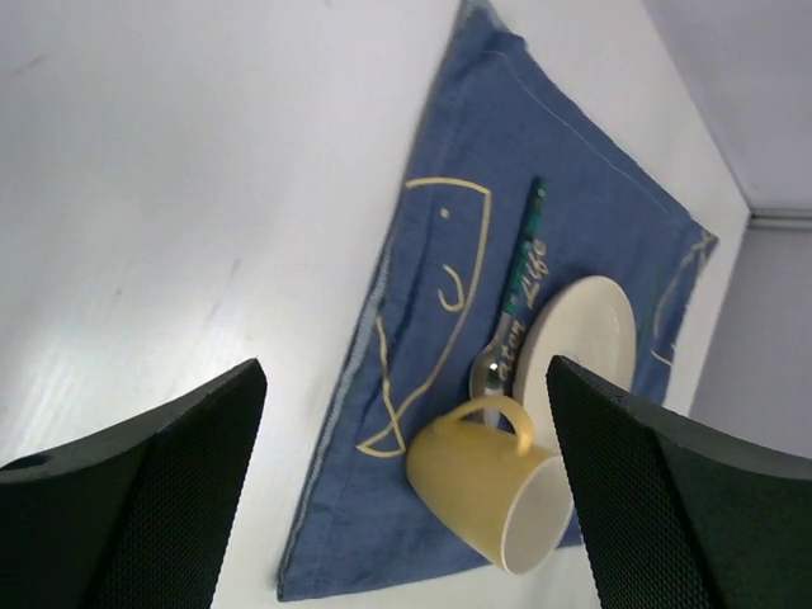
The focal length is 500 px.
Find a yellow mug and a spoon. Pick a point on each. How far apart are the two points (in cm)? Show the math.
Yellow mug: pixel (491, 485), depth ≈ 30.6 cm
Spoon: pixel (484, 379), depth ≈ 39.4 cm
Offset across the image ≈ 5.3 cm
Depth offset = 39.4 - 30.6 = 8.8 cm
Distance = sqrt(offset across the image^2 + depth offset^2) = sqrt(5.3^2 + 8.8^2) = 10.3 cm
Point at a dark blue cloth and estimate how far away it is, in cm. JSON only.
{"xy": [500, 127], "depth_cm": 36.8}
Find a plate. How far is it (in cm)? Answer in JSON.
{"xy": [585, 324], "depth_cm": 49.5}
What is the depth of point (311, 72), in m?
0.27
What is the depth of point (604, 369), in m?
0.53
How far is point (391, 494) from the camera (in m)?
0.36
